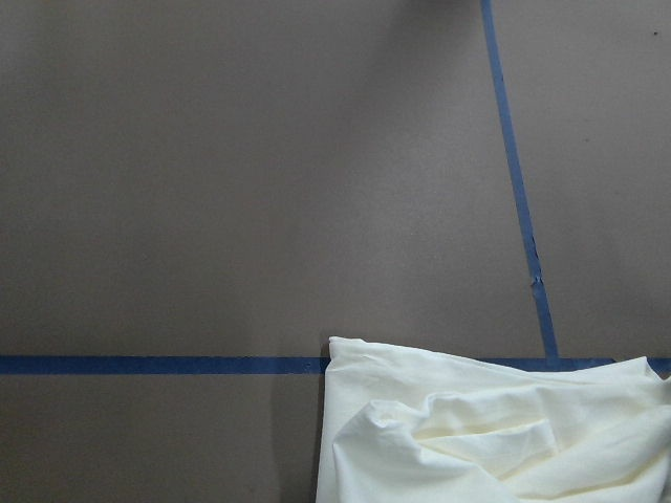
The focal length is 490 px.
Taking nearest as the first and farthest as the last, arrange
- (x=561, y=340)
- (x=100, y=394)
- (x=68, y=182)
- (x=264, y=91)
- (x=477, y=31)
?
(x=100, y=394) → (x=68, y=182) → (x=561, y=340) → (x=264, y=91) → (x=477, y=31)

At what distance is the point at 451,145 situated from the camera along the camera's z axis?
37.7cm

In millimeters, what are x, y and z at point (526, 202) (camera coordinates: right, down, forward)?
(146, -39, 373)

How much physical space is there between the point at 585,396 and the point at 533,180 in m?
0.164

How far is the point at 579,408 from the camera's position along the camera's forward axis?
1.034 feet

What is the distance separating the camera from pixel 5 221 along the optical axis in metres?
0.291

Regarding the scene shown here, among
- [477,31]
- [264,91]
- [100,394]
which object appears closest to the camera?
[100,394]

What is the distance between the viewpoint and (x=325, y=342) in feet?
0.988

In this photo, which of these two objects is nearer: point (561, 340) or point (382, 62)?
point (561, 340)

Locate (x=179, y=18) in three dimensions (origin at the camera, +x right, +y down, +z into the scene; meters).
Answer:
(-0.119, -0.180, 0.370)

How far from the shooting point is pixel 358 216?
33.8 centimetres

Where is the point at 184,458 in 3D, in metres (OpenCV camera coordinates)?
(-0.082, 0.111, 0.264)

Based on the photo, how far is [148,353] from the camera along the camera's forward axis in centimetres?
28.0

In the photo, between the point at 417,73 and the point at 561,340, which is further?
the point at 417,73

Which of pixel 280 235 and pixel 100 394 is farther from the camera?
pixel 280 235

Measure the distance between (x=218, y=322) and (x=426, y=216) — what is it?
161mm

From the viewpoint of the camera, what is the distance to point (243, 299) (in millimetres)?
301

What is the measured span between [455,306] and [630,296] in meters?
0.144

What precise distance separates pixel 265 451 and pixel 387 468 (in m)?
0.069

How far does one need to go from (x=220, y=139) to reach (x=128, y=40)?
105 mm

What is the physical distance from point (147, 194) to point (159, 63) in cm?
10.7

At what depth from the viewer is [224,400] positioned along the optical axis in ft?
0.912

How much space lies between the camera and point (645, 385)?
331mm
